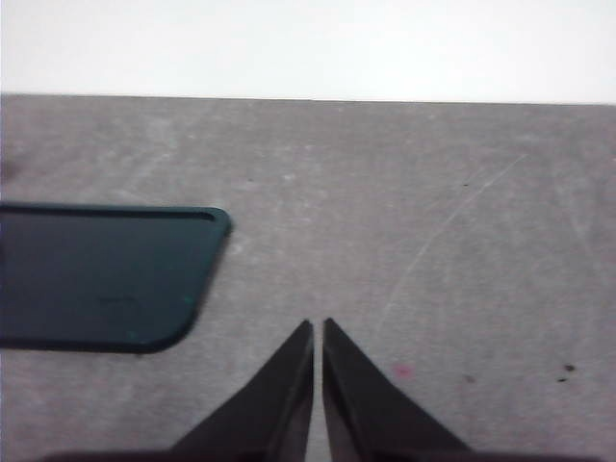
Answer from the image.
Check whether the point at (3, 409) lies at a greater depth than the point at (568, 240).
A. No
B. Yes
A

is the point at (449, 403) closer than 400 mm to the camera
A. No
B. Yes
B

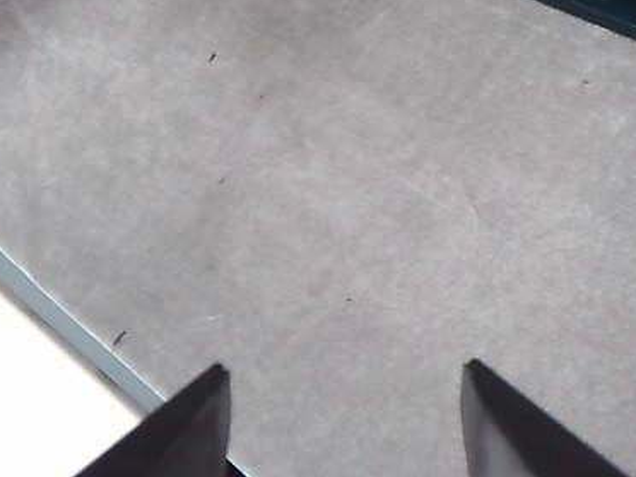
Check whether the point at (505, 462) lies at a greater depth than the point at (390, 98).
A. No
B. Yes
A

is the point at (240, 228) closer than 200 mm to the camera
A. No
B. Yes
A

